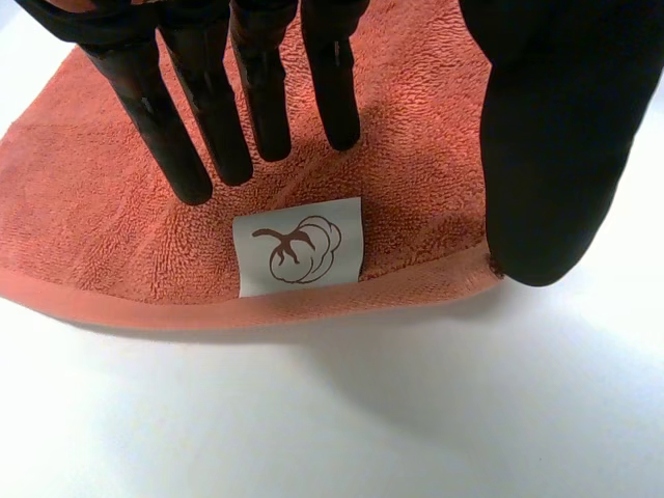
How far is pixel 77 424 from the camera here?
0.173 m

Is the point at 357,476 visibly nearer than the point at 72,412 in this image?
Yes

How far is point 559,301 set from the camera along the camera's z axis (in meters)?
0.154

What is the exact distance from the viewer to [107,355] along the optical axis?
0.186 m

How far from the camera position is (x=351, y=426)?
0.489 ft

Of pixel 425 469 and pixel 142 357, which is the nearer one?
pixel 425 469

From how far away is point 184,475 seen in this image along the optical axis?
15.3 cm

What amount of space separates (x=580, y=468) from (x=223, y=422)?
12.5 centimetres

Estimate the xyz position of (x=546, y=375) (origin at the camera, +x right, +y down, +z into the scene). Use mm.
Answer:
(76, 44, 144)

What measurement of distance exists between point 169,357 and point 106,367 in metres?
0.032

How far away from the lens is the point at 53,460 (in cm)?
16.9

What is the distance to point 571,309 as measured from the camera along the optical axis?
0.499ft

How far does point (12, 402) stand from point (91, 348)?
44mm

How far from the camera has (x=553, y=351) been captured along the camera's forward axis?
0.147m

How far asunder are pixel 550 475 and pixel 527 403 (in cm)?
2.3

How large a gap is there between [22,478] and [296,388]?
0.123 meters

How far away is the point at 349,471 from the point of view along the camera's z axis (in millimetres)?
143

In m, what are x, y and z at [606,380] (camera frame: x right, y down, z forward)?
(0.095, 0.044, 0.140)

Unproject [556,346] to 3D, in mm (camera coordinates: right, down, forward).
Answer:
(82, 34, 148)
